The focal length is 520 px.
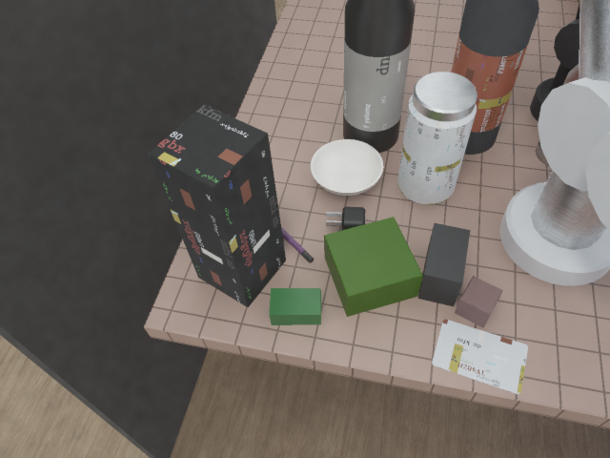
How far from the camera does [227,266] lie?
512mm

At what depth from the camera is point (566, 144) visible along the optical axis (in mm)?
458

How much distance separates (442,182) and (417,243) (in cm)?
7.6

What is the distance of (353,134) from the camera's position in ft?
2.23

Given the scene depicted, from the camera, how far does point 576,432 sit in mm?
1274

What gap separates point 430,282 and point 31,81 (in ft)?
1.72

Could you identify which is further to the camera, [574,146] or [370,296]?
[370,296]

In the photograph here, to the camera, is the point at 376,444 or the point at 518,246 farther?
the point at 376,444

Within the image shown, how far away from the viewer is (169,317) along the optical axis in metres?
0.56

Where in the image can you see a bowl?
[347,167]

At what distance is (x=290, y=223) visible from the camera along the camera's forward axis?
0.63 metres

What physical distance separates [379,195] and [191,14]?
0.62 meters

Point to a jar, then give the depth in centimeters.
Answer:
(436, 136), 54.3 centimeters

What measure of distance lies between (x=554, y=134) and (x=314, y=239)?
0.28m

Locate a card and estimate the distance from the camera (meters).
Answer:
[480,356], 0.522 meters

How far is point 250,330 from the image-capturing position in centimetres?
55.1

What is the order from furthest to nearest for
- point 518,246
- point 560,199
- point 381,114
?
point 381,114 → point 518,246 → point 560,199

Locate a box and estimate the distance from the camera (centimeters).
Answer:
(372,266), 53.7 centimeters

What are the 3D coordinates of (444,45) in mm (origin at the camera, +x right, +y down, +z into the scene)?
(221, -291, 826)

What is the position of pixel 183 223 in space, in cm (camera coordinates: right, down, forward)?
(-11.6, -0.5, 49.8)

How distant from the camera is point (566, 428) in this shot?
4.200ft
